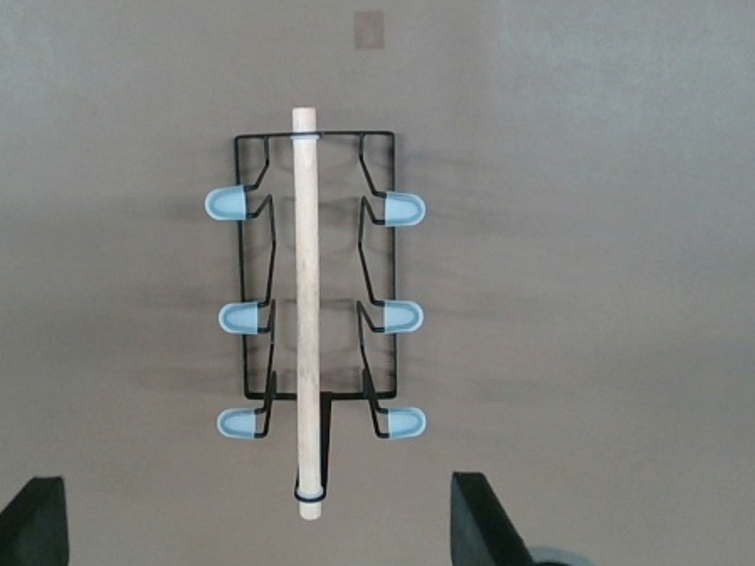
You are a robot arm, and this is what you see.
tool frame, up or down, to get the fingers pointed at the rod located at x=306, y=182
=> Up
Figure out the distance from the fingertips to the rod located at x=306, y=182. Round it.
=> Approx. 23 centimeters
